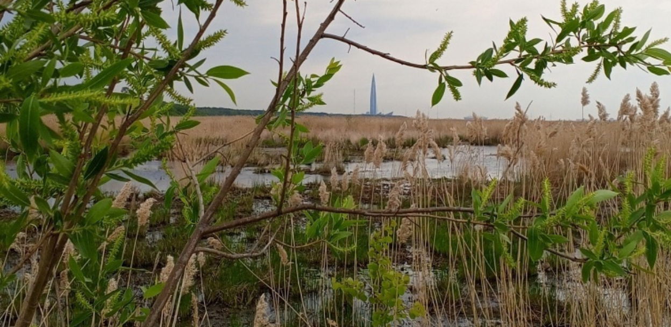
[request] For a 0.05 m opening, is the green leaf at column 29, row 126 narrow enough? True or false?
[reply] true
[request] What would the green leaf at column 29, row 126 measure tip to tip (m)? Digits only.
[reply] 0.07
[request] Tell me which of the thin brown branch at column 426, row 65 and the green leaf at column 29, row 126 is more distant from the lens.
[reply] thin brown branch
